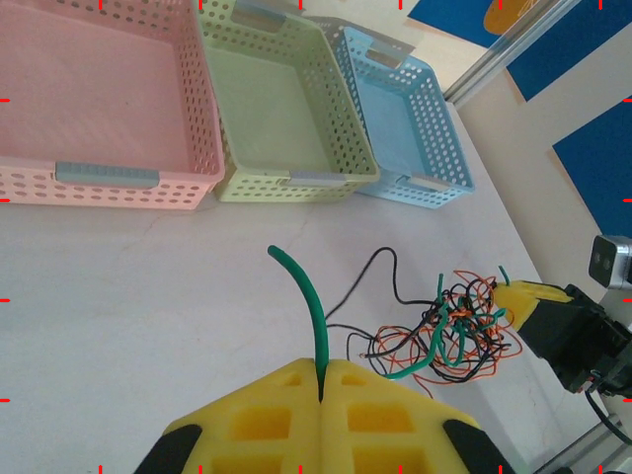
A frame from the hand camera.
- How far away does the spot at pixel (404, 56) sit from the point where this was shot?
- Roughly 713 mm.
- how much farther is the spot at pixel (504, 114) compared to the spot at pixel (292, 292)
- Around 379 mm, I think.
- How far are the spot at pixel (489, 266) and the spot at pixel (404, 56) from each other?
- I'd say 413 mm.
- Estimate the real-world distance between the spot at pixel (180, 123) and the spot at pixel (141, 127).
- 48 mm or so.
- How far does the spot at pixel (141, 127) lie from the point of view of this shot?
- 456 mm or so.
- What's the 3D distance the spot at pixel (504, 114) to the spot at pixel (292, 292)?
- It comes to 671 mm.
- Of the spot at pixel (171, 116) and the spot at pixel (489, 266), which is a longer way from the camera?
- I'd go with the spot at pixel (489, 266).
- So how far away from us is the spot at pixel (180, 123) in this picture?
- Depth: 487 mm.
